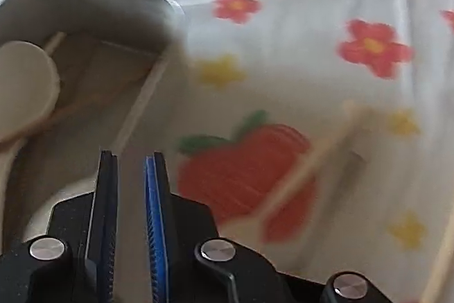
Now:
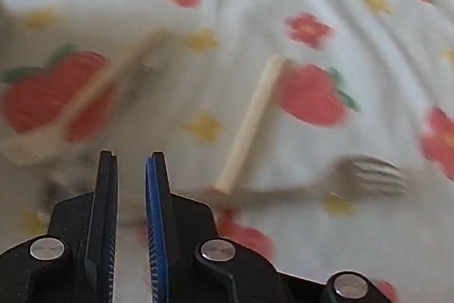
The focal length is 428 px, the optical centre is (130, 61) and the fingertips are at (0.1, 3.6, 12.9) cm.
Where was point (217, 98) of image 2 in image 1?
[420, 196]
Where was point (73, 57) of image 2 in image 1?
[266, 130]
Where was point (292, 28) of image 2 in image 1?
out of view
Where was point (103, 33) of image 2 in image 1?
[300, 102]
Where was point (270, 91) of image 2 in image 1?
out of view
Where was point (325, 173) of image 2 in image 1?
out of view
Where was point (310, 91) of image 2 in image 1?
out of view
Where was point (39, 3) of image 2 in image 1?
[214, 51]
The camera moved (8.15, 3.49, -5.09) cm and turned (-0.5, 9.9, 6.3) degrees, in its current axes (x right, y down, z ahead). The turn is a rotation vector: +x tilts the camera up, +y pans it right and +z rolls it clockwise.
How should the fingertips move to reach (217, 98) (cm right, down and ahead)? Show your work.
In image 1: (420, 196)
Lens distortion: too large to triangulate
Depth by eye ≈ 26.9 cm
Right of the camera = (x − centre x) × depth / focal length = (217 − 130) × 26.9 / 428 = 5.5 cm
Down from the camera = (y − centre y) × depth / focal length = (98 − 61) × 26.9 / 428 = 2.3 cm
Offset = (right, down, depth) − fingertips = (5.5, 2.3, 26.9) − (0.1, 3.6, 12.9) = (5.4, -1.3, 14.0) cm
Would closing now pinch that exact spot? no
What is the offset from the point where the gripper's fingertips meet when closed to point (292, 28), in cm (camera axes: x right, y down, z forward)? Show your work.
In image 1: out of view, so can't triangulate
Depth by eye ≈ 30.4 cm
Right of the camera ≈ 12.1 cm
Down from the camera ≈ -2.5 cm
Offset = (right, down, depth) − fingertips = (12.1, -2.5, 30.4) − (0.1, 3.6, 12.9) = (12.0, -6.1, 17.5) cm
Would closing now pinch that exact spot? no
